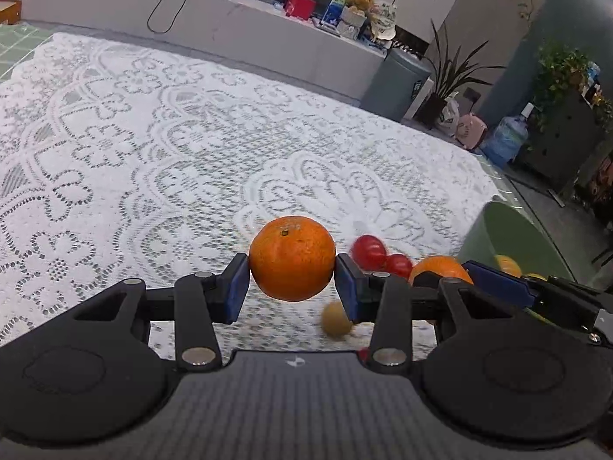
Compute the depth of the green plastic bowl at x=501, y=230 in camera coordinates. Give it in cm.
Roughly 35.9 cm.
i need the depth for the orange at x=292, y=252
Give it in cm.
Roughly 14.0 cm.
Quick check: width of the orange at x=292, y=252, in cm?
Roughly 3.9 cm.
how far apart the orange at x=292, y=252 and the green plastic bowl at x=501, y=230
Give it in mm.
Roughly 348 mm.
